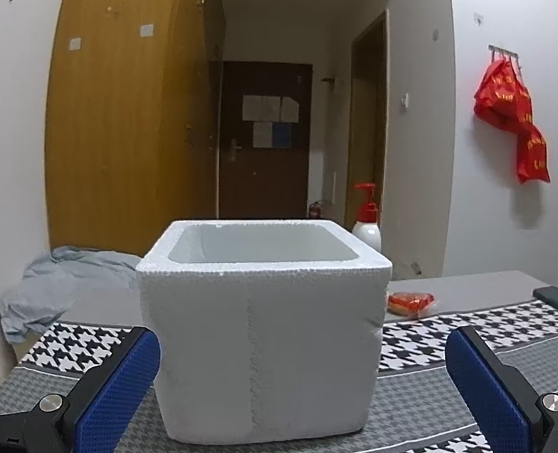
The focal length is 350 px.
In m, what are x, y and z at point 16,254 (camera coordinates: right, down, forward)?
(-1.081, 0.112, 1.114)

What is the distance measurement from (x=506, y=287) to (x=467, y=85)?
1129 mm

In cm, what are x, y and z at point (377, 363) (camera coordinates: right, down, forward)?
(7.7, 10.9, 25.1)

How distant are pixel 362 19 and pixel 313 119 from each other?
1.522 m

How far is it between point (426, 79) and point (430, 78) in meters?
0.037

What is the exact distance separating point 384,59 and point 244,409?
2.356 m

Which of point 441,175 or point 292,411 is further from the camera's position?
point 441,175

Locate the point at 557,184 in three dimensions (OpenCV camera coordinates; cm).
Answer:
(153.0, -23.5, 145.1)

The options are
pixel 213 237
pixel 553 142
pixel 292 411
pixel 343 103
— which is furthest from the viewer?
pixel 343 103

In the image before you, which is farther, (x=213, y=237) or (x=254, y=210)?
(x=254, y=210)

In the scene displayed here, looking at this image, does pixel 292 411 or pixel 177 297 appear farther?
pixel 292 411

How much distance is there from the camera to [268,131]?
3.875 meters

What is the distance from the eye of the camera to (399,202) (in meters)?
1.966

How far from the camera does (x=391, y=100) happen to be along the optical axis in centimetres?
203.6

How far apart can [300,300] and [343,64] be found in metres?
3.351

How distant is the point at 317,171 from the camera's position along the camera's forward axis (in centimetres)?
401.4

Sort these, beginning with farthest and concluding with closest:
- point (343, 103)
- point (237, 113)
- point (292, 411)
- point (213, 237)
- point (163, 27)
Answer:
point (237, 113) → point (343, 103) → point (163, 27) → point (213, 237) → point (292, 411)

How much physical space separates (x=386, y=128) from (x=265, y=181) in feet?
6.702

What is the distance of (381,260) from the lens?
9.69 inches

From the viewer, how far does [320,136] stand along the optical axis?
3.928m

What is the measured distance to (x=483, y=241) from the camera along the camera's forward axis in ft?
4.811

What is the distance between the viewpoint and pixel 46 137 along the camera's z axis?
1.307 metres

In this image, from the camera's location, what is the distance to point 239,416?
0.243 meters
